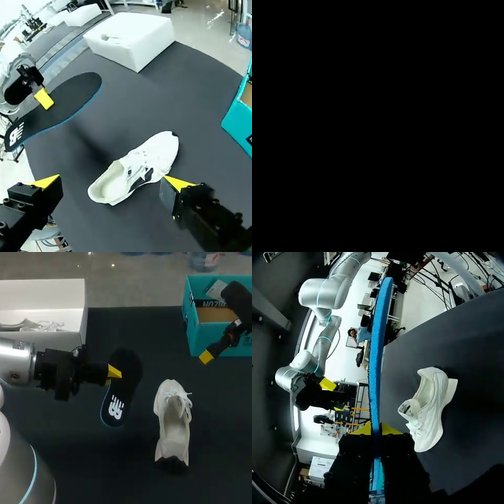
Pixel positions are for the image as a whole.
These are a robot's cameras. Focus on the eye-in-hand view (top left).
Along the viewing direction, how far away is the shoe at (134, 166)? Give it in centimeters. Round it.
~29 cm
How much distance separates the camera from point (196, 52)? Give it in centimeters. Round it.
~53 cm
how far past point (134, 37) is point (39, 51), depth-wise
Give it in centimeters. Round it.
~73 cm
What is the distance between point (134, 37) and the shoe at (134, 166), measured point to point? Give it in centimeters. Round it.
~47 cm
distance camera point (196, 107)
Give it in centimeters. Round it.
~43 cm
Which sits further from the lens, point (148, 198) or point (0, 129)?
point (0, 129)
Need depth of point (197, 124) from the camera. Give it in centimeters. Round it.
~41 cm
